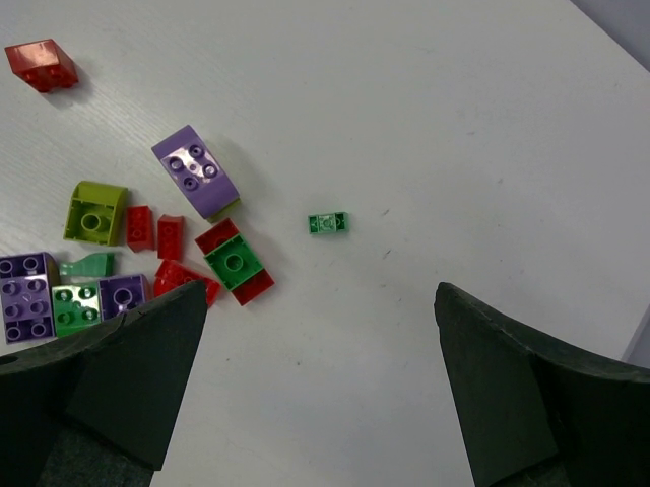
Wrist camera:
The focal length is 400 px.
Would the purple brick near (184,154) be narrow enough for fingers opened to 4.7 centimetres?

yes

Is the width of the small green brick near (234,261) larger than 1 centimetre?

yes

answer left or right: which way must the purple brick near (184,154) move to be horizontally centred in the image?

right

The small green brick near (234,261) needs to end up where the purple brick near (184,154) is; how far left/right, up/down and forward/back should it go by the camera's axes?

left by 2.8 centimetres / up by 7.4 centimetres / back by 2.7 centimetres

